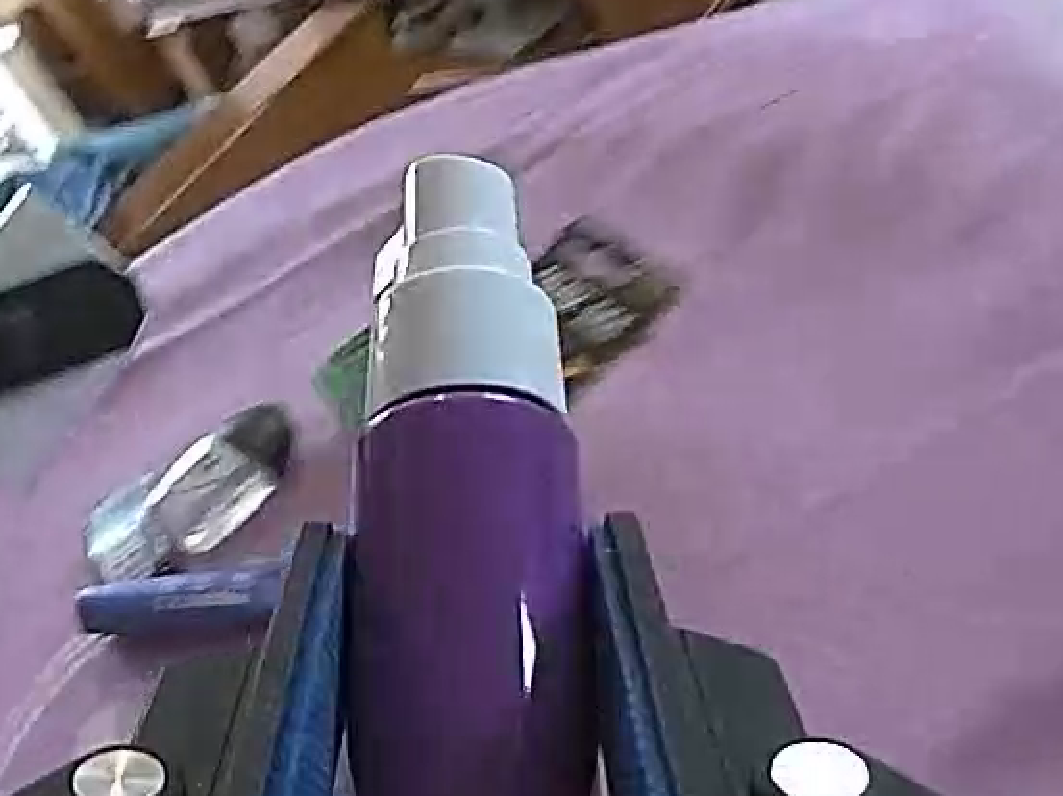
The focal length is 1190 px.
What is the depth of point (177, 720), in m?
0.089
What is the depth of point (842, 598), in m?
0.230
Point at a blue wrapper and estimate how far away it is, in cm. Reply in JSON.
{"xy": [181, 600], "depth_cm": 32.6}
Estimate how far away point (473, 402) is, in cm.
11.5
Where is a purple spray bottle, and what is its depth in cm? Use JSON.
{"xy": [479, 677], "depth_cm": 10.0}
